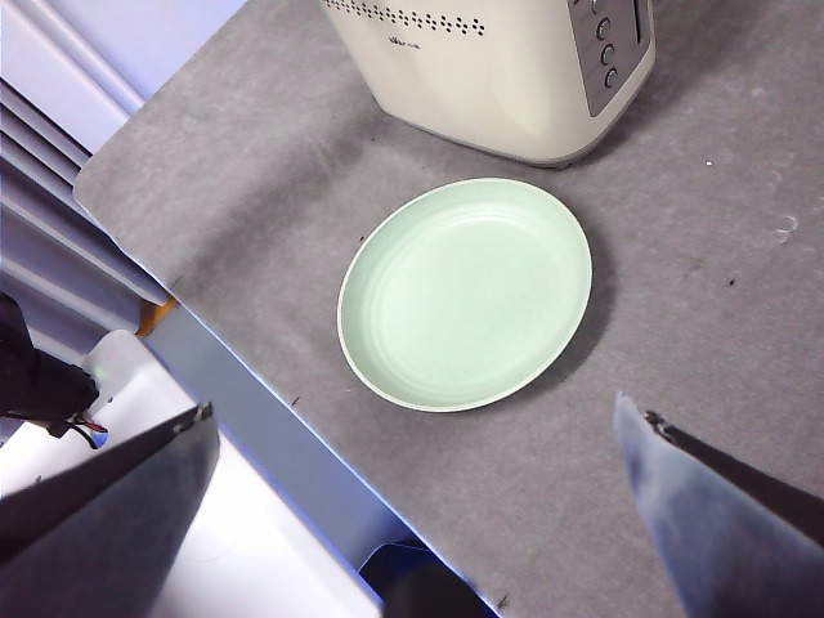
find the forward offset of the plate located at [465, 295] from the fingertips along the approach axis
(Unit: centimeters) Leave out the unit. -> 30.8
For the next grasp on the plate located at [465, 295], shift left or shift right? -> right
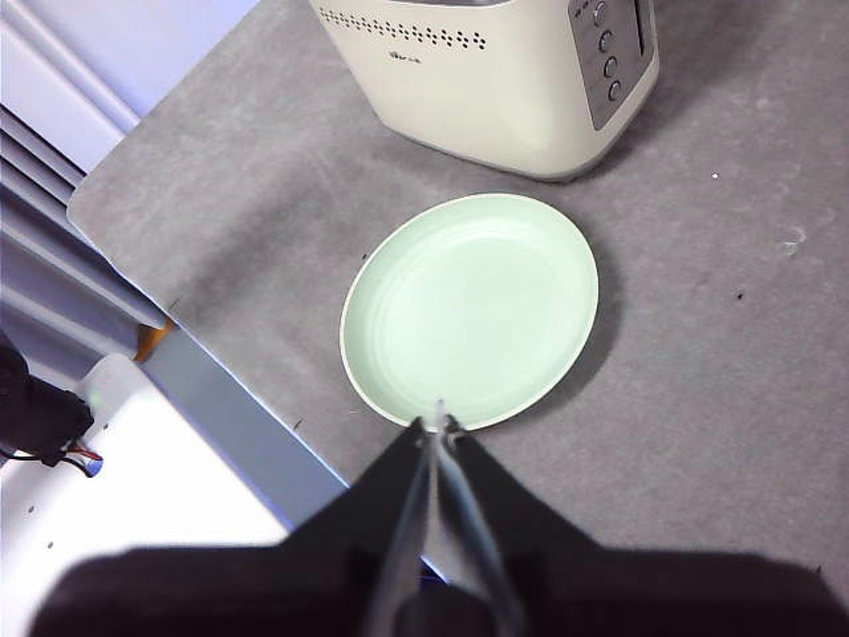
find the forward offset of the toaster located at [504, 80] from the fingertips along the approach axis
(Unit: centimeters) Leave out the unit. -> 31.2
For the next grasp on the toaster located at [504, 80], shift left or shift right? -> right
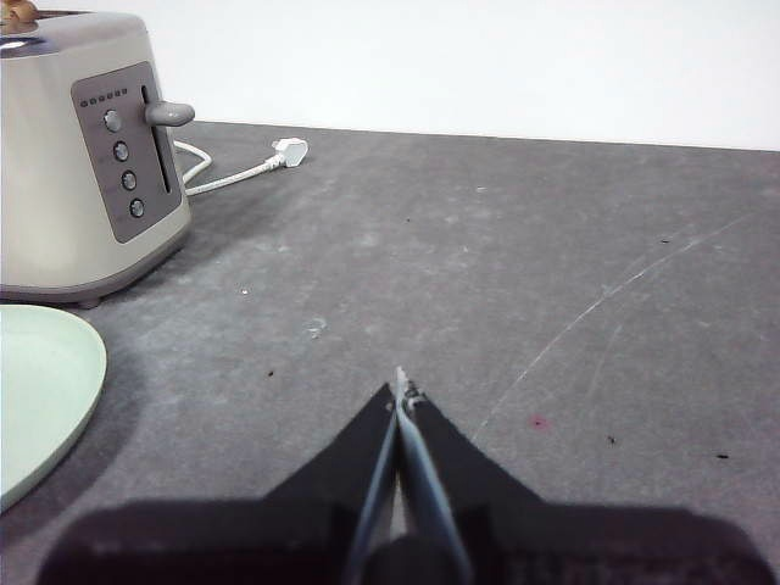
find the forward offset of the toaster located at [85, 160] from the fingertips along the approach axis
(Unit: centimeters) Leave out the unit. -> 24.4
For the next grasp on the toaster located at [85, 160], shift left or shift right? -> left
